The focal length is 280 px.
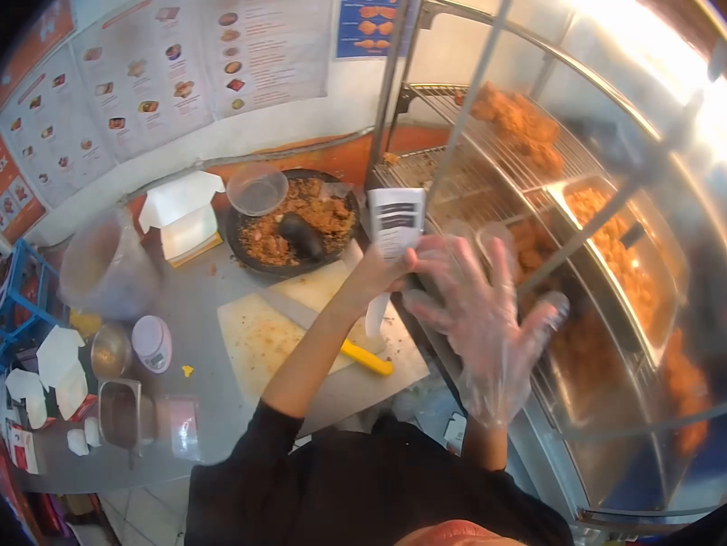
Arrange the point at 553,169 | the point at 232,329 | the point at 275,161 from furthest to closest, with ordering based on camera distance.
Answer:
the point at 275,161, the point at 232,329, the point at 553,169

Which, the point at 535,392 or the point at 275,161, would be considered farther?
the point at 275,161

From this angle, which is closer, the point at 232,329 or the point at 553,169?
the point at 553,169

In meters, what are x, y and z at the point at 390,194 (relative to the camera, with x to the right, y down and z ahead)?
(0.029, -0.086, 0.299)

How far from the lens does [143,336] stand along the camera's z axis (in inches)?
21.51

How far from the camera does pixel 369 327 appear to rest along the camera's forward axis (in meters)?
0.35

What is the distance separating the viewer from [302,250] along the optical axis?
2.182 ft

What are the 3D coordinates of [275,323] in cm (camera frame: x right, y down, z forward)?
(-20.7, 11.7, 62.4)

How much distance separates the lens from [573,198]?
1.245 ft

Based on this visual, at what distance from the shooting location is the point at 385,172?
27.73 inches

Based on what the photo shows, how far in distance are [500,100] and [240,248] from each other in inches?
27.86

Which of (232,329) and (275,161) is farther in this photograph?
(275,161)

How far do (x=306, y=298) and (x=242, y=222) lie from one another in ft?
0.95

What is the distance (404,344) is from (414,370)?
6.5 centimetres

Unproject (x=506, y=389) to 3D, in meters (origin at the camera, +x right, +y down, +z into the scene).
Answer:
(0.160, 0.130, 0.265)

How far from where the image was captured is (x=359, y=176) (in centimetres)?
94.2

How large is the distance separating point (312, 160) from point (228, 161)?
0.26 metres

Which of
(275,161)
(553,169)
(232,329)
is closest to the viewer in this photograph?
(553,169)

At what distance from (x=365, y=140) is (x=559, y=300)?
30.72 inches

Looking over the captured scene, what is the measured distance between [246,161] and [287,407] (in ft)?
2.18

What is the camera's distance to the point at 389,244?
12.99 inches

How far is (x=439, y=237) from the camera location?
0.31 metres

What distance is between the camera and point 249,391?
543 mm
